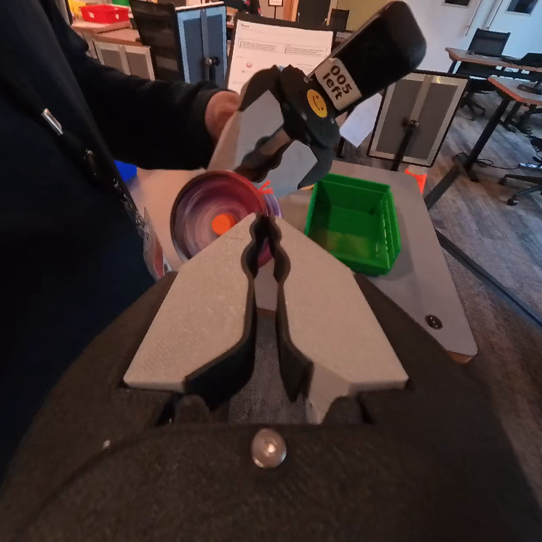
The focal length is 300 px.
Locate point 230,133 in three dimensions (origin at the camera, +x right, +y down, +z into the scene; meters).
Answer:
(-0.026, -0.087, 0.179)

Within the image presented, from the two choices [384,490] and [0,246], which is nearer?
[384,490]

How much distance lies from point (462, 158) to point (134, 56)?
10.996 ft

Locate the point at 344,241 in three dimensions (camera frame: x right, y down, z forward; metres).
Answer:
(0.197, -0.084, 0.797)

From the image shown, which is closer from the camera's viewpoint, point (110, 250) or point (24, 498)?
point (24, 498)

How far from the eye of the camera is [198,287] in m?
0.09

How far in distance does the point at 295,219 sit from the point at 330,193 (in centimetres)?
14.5

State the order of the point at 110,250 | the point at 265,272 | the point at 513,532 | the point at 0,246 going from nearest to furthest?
the point at 513,532 < the point at 0,246 < the point at 110,250 < the point at 265,272

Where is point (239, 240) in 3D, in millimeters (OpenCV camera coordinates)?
(-12, -12, 111)

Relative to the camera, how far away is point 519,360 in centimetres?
151.0

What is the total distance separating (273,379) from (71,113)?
4.100 feet

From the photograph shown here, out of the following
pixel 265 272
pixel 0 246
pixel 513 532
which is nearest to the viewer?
pixel 513 532

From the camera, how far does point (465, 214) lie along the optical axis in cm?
239.2

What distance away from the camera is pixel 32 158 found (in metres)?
0.19

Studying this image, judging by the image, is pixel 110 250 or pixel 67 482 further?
pixel 110 250

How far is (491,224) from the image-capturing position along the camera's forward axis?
91.60 inches

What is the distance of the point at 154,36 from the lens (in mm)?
2227

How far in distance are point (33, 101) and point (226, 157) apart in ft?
0.45

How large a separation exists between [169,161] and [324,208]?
60.1 centimetres

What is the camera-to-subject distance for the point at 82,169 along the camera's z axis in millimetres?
230

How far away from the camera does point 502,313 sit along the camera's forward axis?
5.589ft

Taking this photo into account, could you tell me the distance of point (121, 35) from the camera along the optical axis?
2.48m

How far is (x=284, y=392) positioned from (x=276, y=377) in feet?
0.22
